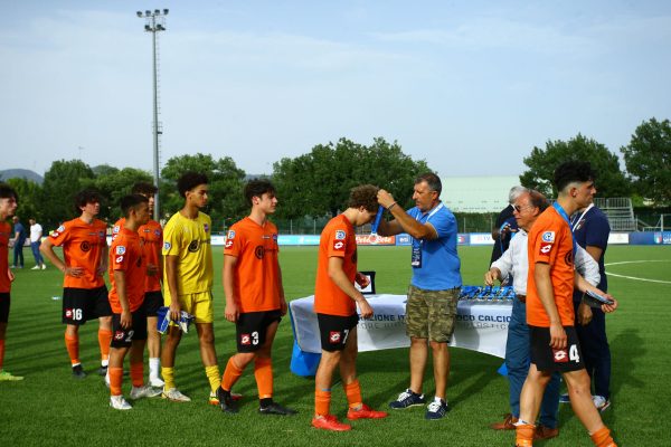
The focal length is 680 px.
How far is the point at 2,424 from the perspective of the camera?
5.72 m

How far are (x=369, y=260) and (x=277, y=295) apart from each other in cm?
2265

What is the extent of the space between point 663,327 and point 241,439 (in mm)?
8063

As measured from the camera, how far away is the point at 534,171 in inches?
3066

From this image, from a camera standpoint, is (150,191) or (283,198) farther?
(283,198)

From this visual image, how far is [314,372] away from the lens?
25.2ft

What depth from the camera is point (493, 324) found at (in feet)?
22.2

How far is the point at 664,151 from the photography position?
78.4 m

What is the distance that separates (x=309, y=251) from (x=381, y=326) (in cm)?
3165

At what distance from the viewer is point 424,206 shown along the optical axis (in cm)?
627

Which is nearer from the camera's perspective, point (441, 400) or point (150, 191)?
point (441, 400)

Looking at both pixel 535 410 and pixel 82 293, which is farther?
pixel 82 293

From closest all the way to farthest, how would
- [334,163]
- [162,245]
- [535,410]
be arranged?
1. [535,410]
2. [162,245]
3. [334,163]

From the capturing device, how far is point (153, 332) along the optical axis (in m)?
7.29

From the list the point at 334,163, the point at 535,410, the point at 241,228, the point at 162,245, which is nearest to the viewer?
the point at 535,410

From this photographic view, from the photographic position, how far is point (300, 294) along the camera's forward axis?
1589 centimetres

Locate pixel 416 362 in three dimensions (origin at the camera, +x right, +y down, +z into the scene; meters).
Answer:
(0.76, 1.30, 6.35)

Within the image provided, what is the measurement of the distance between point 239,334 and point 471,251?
31310 millimetres

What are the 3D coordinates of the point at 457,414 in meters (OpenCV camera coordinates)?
(1.09, 1.70, 6.06)

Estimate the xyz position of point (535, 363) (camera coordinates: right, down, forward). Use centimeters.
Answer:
(136, 96, 462)

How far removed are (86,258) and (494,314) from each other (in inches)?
182

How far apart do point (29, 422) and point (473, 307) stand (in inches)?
165

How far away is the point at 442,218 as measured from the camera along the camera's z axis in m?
6.17
